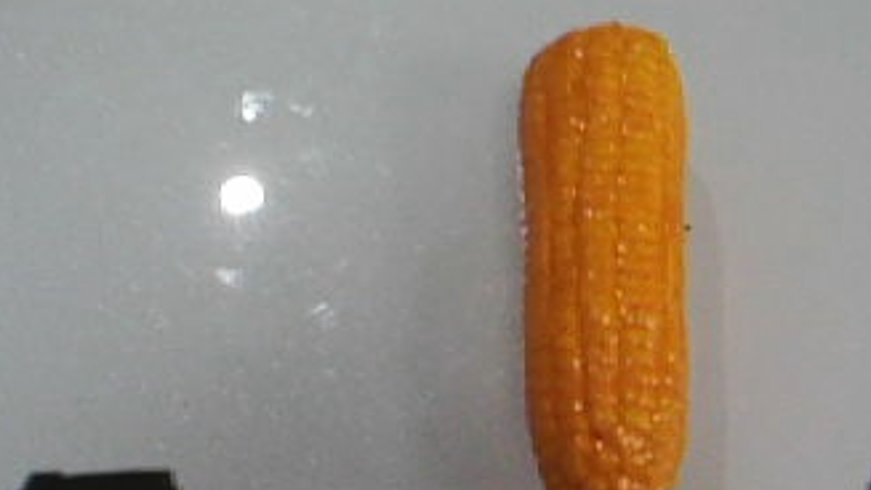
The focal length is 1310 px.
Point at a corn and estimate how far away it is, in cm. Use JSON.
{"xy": [605, 275], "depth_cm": 31.2}
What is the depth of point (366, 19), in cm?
40.0
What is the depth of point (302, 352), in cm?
34.9
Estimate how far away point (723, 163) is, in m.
0.37
